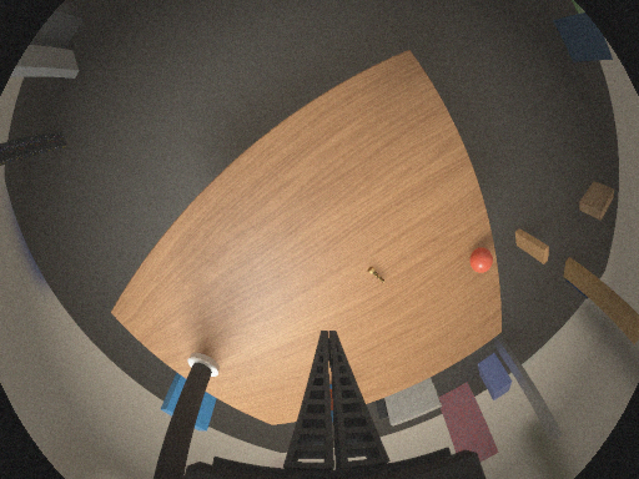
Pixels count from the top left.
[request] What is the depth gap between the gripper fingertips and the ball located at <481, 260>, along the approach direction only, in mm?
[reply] About 158 millimetres.
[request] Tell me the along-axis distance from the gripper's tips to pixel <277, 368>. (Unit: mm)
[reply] 198 millimetres forward.
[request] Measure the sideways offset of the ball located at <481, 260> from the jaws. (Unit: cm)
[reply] 27.6 centimetres right.
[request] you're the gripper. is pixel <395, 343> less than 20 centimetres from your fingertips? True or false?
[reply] False
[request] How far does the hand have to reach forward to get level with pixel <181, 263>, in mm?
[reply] About 194 millimetres, forward only.
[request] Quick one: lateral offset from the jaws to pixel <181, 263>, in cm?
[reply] It comes to 25.6 centimetres left.
